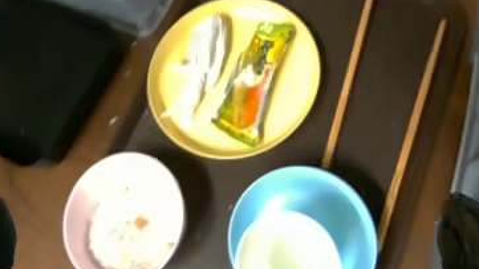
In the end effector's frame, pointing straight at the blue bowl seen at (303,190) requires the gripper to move down.
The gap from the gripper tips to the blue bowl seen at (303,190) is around 29.4 cm.
